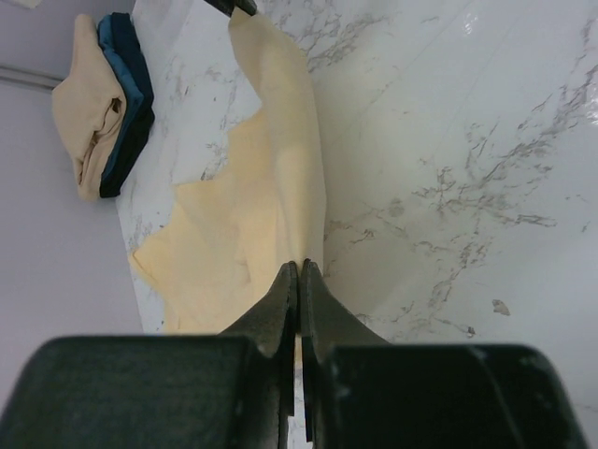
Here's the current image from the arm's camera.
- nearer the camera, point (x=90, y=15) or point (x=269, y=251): point (x=269, y=251)
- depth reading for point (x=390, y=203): 26.8 centimeters
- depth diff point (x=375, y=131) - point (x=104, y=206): -43.4 centimeters
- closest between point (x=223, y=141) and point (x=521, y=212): point (x=521, y=212)
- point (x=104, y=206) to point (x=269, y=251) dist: 51.5 centimeters
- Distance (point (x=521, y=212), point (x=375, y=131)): 11.8 centimeters
